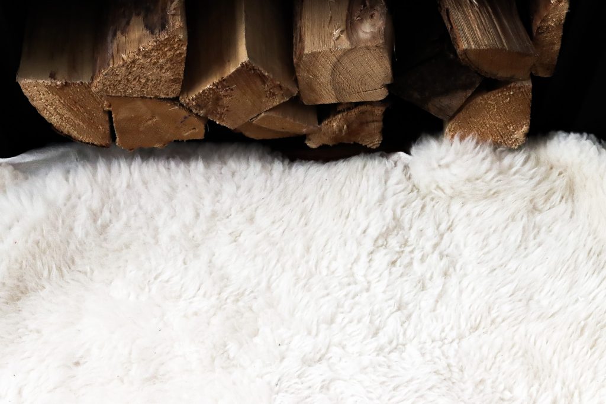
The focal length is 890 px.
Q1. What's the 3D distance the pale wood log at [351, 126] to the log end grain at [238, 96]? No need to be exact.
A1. 14 cm

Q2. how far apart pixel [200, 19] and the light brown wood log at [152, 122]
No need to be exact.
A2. 11 cm

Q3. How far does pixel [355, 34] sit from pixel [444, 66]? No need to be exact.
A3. 10 cm

